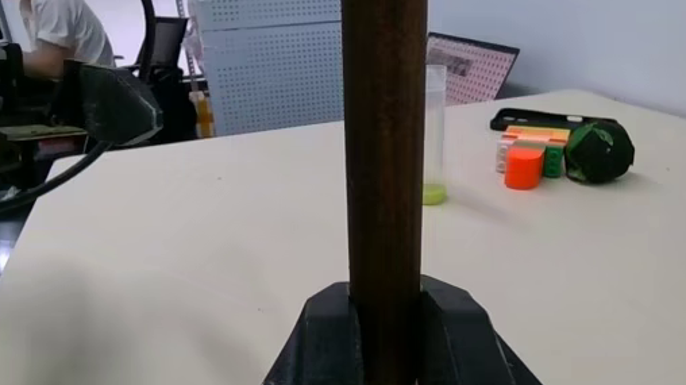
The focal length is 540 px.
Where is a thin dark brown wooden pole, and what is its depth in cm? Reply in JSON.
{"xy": [384, 127], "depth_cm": 7.6}
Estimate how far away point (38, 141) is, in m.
0.221
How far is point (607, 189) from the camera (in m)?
0.484
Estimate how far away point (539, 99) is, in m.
0.803
